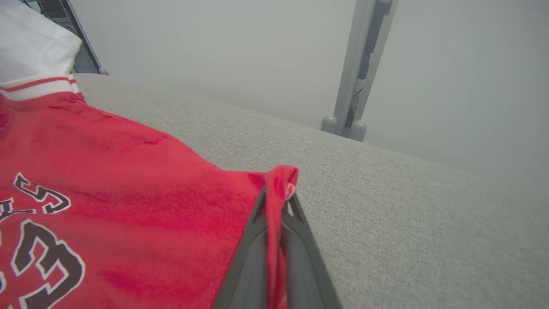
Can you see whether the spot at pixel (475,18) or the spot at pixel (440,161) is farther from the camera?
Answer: the spot at pixel (440,161)
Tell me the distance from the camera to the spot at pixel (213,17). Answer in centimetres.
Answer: 55.2 cm
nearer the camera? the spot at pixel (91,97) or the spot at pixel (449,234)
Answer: the spot at pixel (449,234)
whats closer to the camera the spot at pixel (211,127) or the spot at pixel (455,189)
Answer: the spot at pixel (455,189)
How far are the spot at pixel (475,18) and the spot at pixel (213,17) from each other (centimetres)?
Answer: 56.7 cm
